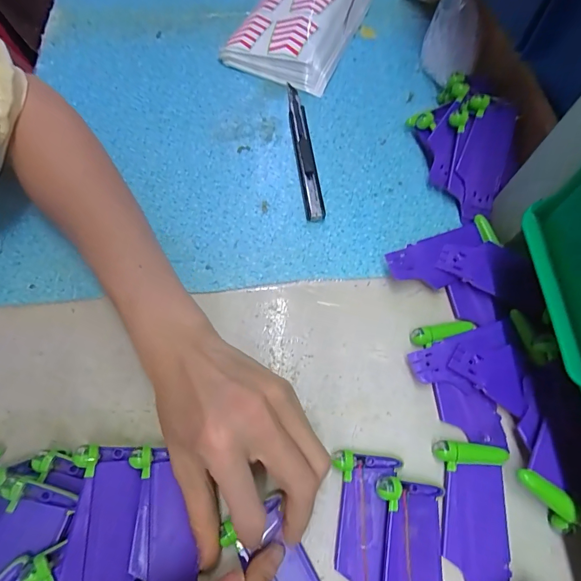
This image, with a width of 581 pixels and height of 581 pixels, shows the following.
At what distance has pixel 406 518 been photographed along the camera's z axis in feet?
0.712

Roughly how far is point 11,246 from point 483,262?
0.359 m

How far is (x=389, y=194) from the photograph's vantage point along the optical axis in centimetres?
32.1

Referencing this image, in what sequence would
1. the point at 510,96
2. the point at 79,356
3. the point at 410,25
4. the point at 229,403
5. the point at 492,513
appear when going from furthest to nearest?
1. the point at 410,25
2. the point at 510,96
3. the point at 79,356
4. the point at 492,513
5. the point at 229,403

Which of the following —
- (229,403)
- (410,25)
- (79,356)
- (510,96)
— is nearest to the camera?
(229,403)

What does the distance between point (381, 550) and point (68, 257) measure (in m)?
0.295

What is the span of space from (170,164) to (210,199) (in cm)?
5.3

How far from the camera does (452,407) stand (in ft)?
0.814

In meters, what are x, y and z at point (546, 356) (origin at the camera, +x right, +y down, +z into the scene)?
(0.168, 0.044, 0.246)

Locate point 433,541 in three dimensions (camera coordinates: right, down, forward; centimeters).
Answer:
(8.5, 14.9, 21.7)

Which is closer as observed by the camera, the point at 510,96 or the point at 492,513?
the point at 492,513

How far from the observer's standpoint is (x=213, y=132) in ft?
1.128

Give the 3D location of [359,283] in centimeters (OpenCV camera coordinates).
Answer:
(5.2, -0.5, 28.8)

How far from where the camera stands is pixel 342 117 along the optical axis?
35.1 cm

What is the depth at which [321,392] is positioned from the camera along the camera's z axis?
25.5 cm

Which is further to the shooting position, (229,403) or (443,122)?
(443,122)

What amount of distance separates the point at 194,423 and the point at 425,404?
155mm

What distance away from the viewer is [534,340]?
24.5 centimetres

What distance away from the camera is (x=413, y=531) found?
216 mm

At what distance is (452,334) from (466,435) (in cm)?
6.7

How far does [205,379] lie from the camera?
20.5 cm

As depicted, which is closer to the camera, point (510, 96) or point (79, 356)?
point (79, 356)

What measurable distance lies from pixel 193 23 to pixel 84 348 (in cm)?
34.7
